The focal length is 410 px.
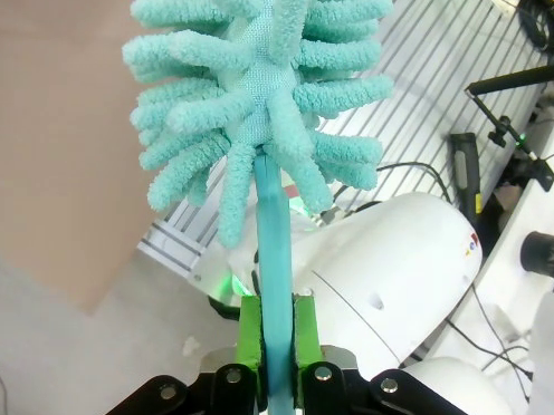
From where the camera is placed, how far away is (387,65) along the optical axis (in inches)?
27.00

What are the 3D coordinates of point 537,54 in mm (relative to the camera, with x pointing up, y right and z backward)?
(371, 617, -775)

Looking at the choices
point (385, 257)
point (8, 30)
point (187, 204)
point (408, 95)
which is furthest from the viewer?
point (408, 95)

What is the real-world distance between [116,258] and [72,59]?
253 mm

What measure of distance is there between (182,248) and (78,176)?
8.96 inches

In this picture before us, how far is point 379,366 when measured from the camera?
0.279m

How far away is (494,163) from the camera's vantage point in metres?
0.763

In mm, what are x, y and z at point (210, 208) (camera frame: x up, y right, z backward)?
(-1, -104, -631)

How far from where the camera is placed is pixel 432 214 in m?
0.301

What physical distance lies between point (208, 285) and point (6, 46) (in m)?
0.466

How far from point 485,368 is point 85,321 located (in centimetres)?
126.8

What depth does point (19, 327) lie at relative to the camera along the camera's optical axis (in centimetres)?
124.3

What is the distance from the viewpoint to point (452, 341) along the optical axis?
0.660 meters

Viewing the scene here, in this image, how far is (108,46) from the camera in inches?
17.32

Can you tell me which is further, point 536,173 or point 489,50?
point 489,50

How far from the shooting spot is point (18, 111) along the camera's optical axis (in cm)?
41.9

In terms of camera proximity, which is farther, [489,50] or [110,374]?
[110,374]

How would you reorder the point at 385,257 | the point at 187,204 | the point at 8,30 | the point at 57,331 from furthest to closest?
1. the point at 57,331
2. the point at 187,204
3. the point at 8,30
4. the point at 385,257

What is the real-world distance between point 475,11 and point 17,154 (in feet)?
2.858

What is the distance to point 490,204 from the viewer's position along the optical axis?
751 mm

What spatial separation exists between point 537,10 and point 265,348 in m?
1.033

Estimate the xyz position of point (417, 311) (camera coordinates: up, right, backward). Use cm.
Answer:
(-7.9, 10.6, -28.7)

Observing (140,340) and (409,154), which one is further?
(140,340)
